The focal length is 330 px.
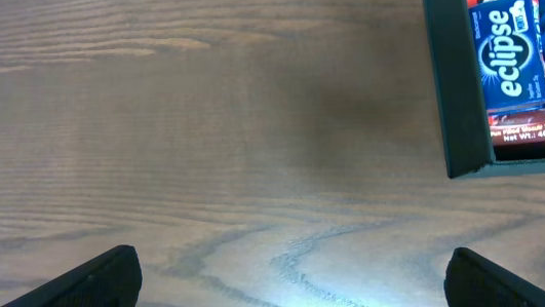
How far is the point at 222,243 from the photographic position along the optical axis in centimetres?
30.6

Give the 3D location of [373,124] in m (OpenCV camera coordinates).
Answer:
(0.091, -0.026, 0.295)

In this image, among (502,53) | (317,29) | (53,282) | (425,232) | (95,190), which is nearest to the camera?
(53,282)

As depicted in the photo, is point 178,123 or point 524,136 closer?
point 524,136

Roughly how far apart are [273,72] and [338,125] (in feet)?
0.272

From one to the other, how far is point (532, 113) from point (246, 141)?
0.743ft

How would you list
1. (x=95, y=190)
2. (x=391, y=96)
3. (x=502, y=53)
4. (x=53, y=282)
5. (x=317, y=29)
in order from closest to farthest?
(x=53, y=282), (x=502, y=53), (x=391, y=96), (x=317, y=29), (x=95, y=190)

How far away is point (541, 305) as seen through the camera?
0.196 ft

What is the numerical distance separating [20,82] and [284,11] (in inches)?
12.22

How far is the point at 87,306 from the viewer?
0.080m

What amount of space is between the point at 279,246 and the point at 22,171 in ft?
0.950

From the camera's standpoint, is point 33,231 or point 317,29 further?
point 33,231

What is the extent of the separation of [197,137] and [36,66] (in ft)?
0.722

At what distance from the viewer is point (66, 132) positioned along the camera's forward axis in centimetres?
36.4

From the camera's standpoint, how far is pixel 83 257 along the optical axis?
334 mm

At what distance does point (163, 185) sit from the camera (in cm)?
32.8

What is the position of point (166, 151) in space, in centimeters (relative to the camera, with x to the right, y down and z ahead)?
(-10.4, -0.2, 33.4)

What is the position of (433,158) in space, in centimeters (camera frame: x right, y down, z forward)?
(13.9, 0.4, 27.9)

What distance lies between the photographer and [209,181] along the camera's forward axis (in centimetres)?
31.9

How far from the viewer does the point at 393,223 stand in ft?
0.908

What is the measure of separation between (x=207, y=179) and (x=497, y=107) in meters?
0.242

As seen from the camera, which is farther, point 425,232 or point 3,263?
point 3,263

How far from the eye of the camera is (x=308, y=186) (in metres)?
0.298
